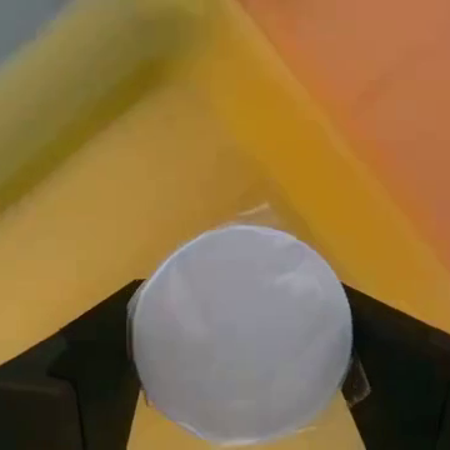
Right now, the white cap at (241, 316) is 1 in from the gripper tips.
